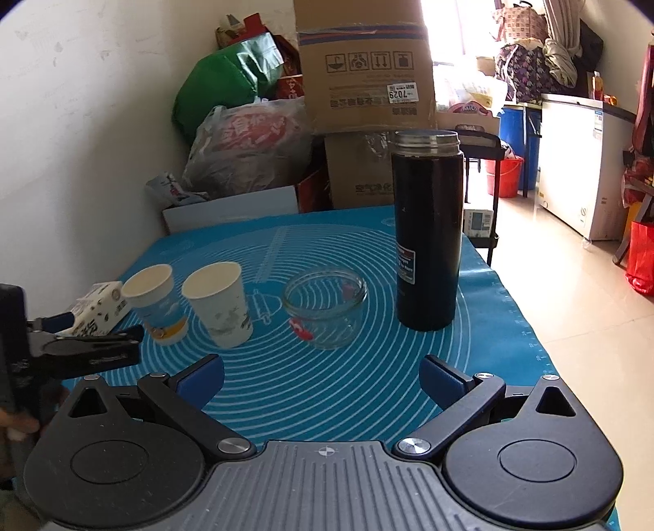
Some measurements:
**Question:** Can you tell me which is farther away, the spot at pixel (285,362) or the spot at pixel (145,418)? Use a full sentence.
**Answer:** Between the spot at pixel (285,362) and the spot at pixel (145,418), the greater distance from the camera belongs to the spot at pixel (285,362).

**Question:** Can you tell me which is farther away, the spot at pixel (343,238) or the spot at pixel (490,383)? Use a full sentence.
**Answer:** Of the pair the spot at pixel (343,238) and the spot at pixel (490,383), the one farther out is the spot at pixel (343,238).

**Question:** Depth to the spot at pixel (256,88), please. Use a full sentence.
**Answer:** Relative to the camera, the spot at pixel (256,88) sits at a depth of 68.2 centimetres.

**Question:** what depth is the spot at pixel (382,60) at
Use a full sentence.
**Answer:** The camera's distance to the spot at pixel (382,60) comes out to 44.9 centimetres.

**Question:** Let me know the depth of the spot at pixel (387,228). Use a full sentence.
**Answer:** The depth at the spot at pixel (387,228) is 53.3 centimetres.

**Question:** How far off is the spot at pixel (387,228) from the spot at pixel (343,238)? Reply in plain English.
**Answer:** Straight-line distance, the spot at pixel (343,238) to the spot at pixel (387,228): 8.3 centimetres.

